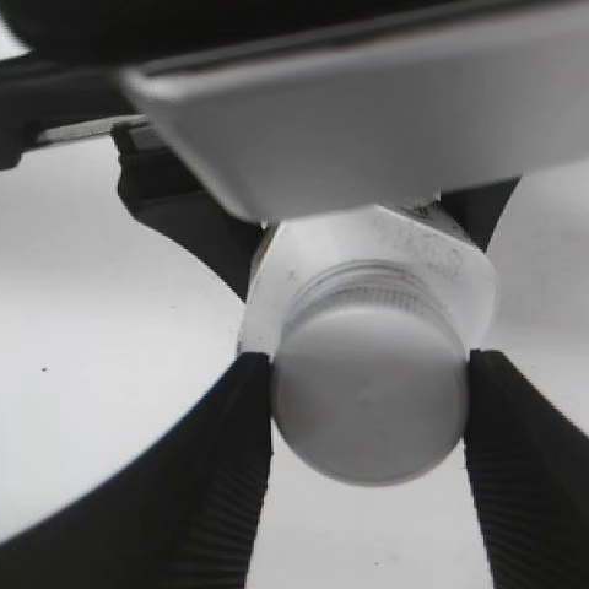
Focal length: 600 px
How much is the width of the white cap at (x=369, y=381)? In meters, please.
About 0.037 meters.
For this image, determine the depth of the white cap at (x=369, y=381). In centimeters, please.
I'd estimate 11.6 centimeters.
